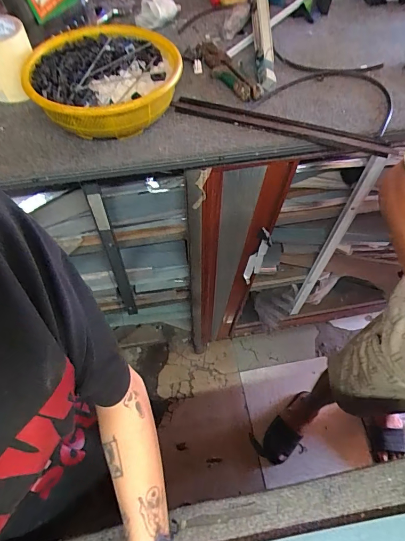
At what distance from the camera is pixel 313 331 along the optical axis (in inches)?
63.72

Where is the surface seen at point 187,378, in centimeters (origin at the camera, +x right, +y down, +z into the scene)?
(-6.2, 45.4, 149.3)

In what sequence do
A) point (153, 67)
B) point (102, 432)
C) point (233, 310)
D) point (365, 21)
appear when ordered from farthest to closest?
point (233, 310) > point (365, 21) > point (153, 67) > point (102, 432)

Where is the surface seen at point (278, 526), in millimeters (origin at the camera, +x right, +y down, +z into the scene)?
(81, 273, 377)

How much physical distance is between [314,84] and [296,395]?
1.147m

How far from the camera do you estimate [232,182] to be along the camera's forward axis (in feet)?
2.283

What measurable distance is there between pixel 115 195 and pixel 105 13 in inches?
18.05

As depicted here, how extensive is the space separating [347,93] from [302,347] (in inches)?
45.26

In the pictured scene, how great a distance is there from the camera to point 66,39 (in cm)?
60.1

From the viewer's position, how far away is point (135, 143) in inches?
22.29

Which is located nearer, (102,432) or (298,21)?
(102,432)

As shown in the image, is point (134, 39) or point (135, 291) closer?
point (134, 39)

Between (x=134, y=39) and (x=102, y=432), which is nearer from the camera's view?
(x=102, y=432)

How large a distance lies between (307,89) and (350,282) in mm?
877

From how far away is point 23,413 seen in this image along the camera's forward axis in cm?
24.5

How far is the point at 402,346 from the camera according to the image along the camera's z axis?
60.2 centimetres

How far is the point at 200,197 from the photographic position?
0.669m

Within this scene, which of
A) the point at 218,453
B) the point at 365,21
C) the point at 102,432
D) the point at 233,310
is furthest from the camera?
the point at 218,453

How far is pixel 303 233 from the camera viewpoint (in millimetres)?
976

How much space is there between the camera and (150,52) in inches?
23.34

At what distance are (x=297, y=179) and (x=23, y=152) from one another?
20.52 inches

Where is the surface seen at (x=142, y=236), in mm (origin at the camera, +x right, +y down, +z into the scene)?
(-135, -78, 798)

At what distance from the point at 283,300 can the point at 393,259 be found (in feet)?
1.211
